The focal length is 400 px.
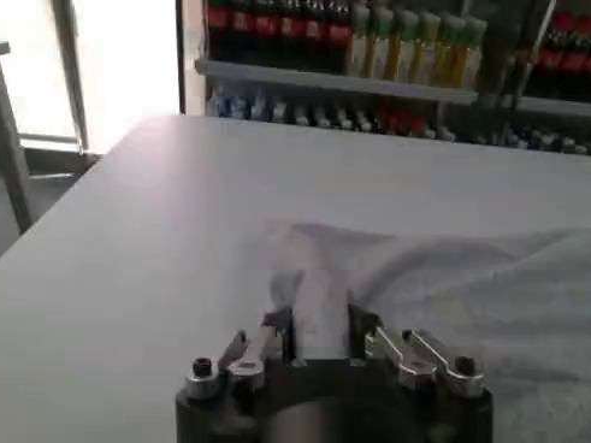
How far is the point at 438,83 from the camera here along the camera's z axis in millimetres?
1263

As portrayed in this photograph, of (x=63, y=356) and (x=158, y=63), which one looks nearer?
(x=63, y=356)

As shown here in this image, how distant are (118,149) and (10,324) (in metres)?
0.25

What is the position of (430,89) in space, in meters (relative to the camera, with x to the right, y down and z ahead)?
(0.419, -0.409, 1.233)

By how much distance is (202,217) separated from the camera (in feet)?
1.06

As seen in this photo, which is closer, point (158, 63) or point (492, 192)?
point (492, 192)

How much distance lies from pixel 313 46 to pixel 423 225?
997mm

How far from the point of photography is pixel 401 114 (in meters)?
1.36

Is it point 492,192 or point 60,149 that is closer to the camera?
point 492,192

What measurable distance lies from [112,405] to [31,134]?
7.497 ft

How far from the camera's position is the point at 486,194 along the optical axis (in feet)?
1.40

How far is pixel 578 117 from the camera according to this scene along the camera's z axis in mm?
1509

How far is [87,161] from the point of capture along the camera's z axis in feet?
6.79

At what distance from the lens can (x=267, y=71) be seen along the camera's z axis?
1.19 metres

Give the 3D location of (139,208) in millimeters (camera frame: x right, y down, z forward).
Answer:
(-127, -10, 322)

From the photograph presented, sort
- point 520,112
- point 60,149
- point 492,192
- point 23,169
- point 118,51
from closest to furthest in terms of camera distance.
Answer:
point 492,192, point 23,169, point 520,112, point 118,51, point 60,149

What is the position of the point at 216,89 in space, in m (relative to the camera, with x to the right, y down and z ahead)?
(-0.297, -0.493, 1.491)

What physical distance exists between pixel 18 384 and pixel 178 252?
12.2cm

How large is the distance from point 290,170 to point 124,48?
1722 millimetres

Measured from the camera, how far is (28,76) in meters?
1.86

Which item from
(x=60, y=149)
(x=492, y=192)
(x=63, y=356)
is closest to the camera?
(x=63, y=356)

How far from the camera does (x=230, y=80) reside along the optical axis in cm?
147.3

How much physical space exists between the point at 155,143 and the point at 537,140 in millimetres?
1364
